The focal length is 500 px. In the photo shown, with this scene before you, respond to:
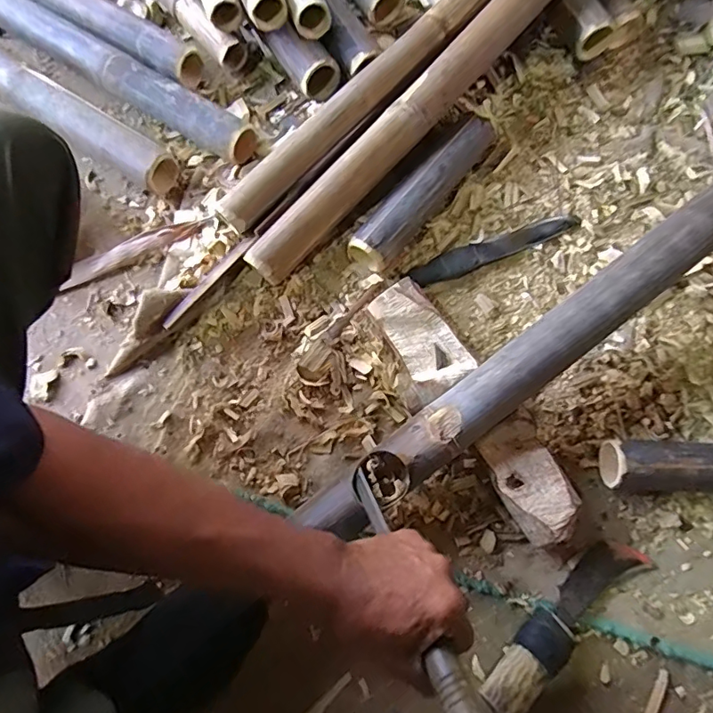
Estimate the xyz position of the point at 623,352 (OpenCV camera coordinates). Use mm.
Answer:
(335, -5, 632)

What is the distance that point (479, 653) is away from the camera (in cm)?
55.0

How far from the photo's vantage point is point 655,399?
614 mm

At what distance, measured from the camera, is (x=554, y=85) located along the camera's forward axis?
713 mm

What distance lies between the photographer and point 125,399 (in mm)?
594

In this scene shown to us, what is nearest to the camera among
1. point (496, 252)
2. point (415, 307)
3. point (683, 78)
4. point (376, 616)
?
point (376, 616)

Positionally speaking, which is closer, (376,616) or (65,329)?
(376,616)

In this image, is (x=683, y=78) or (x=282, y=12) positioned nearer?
(x=282, y=12)

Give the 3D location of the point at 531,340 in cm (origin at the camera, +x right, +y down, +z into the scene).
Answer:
(18.5, -1.7, 53.1)

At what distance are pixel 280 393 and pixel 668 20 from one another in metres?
0.788

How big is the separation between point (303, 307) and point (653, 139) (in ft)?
1.800

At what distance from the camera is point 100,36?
2.147 feet

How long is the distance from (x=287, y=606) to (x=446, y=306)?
1.306 ft

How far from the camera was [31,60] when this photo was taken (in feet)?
2.309

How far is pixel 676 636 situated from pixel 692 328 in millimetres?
363

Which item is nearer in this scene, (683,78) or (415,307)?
(415,307)

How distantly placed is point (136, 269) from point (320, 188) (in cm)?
25.9

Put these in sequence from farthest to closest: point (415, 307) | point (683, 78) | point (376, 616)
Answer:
1. point (683, 78)
2. point (415, 307)
3. point (376, 616)

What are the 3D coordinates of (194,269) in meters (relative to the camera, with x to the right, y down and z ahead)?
(-0.204, -0.110, 0.626)

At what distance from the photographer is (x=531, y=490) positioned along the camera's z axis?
0.541m

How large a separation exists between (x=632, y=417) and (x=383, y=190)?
1.380 ft

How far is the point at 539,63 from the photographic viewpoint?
0.722 m

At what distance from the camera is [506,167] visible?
0.685 m
